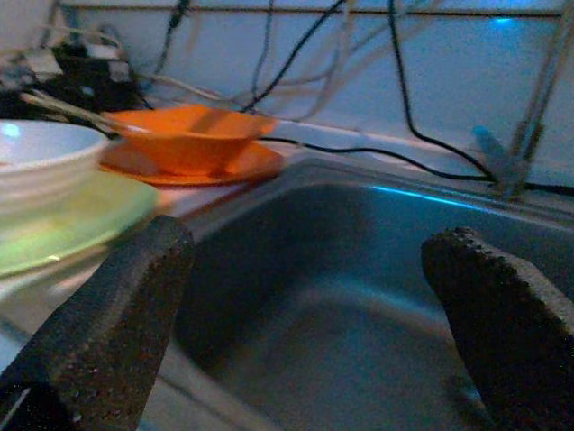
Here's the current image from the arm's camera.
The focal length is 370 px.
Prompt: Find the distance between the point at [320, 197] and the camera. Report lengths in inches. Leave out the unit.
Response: 17.9

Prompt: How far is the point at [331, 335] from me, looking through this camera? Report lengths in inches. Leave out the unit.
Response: 17.7

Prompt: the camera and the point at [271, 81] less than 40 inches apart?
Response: Yes.

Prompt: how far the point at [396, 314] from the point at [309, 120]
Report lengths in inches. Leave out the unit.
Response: 12.5

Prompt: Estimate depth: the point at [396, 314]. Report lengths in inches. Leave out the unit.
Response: 18.7

